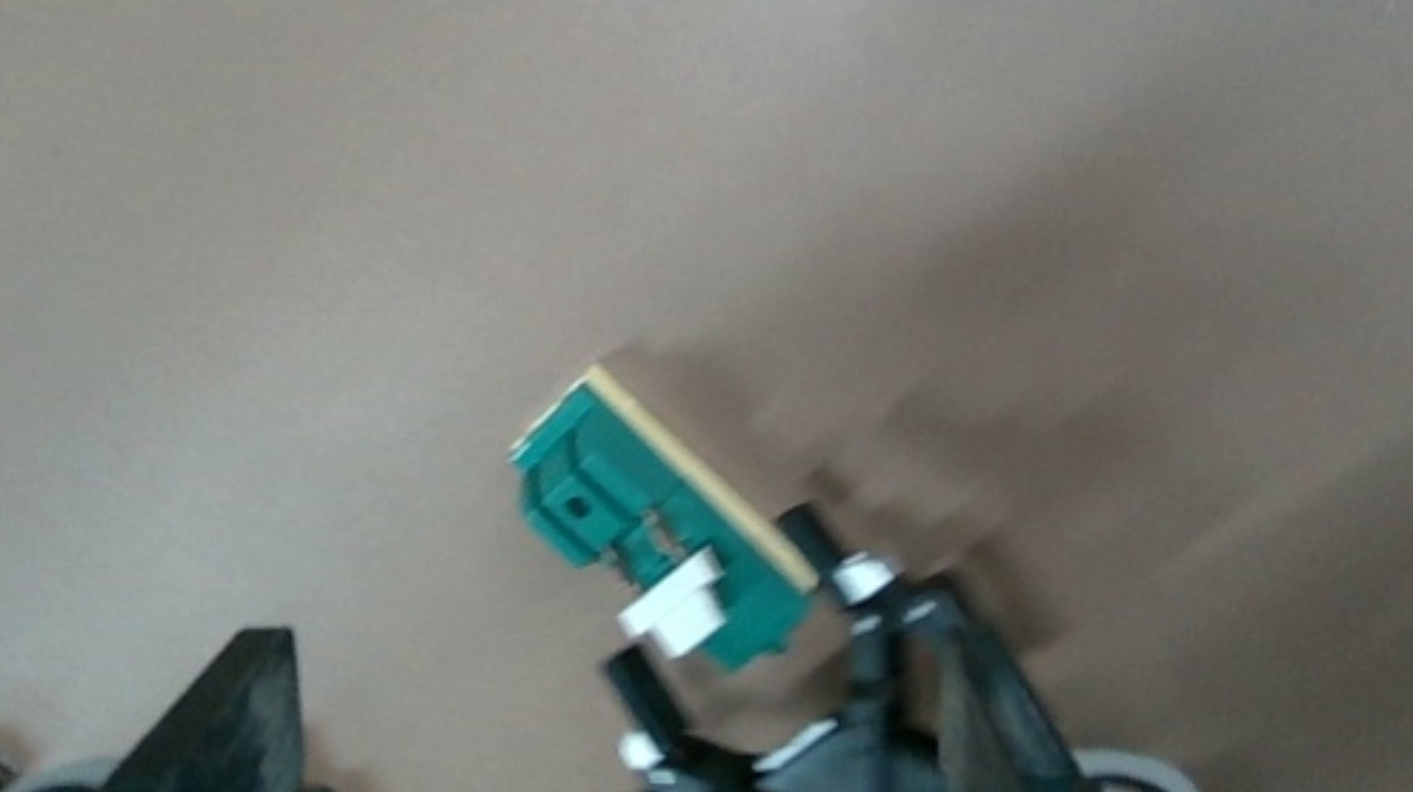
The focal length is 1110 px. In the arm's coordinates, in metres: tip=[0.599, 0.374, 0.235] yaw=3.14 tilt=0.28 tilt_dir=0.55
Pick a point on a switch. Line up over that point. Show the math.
Switch: pixel (653, 527)
Going straight down, the gripper lands at: (815, 252)
Gap right in the image ≈ -0.050 m
Gap up in the image ≈ -0.092 m
Image right, in the arm's axes = (cos(yaw), sin(yaw)) = (cos(3.14), sin(3.14)) = (-1.000, 0.002)
Image up, in the arm's axes = (-sin(yaw), cos(yaw)) = (-0.002, -1.000)
Move = gap right · image right + gap up · image up = -0.050 · (-1.000, 0.002) + (-0.092) · (-0.002, -1.000) = (0.050, 0.092) m
New position = tip + move = (0.599, 0.374) + (0.050, 0.092) = (0.649, 0.466) m
Length of the move = √(0.050² + 0.092²) = 0.105 m
Lined up before moving (within 0.02 m)? 0.105 ≥ 0.02, so no
